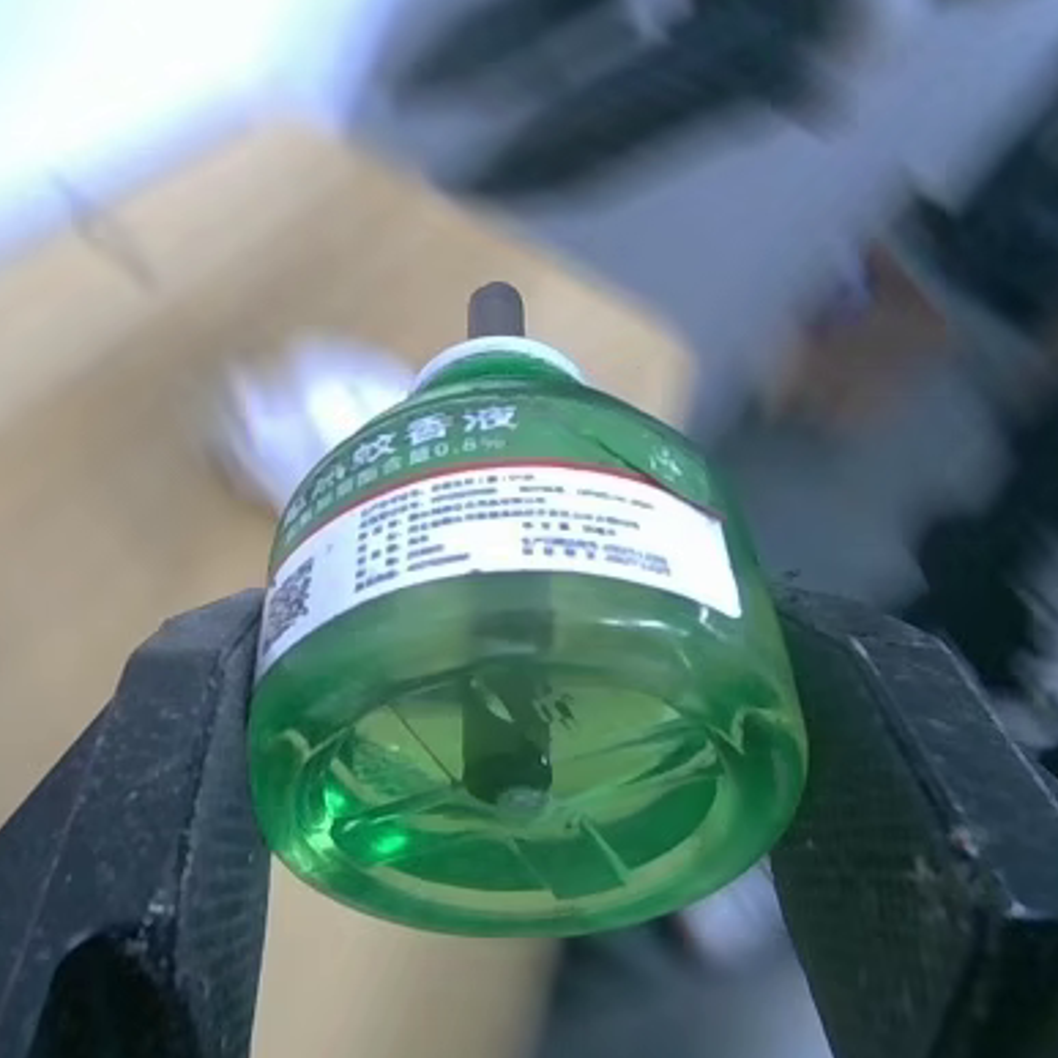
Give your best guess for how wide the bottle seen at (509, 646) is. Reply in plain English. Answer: Just about 46 millimetres.
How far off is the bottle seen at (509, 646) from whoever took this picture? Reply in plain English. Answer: It's 68 millimetres away.
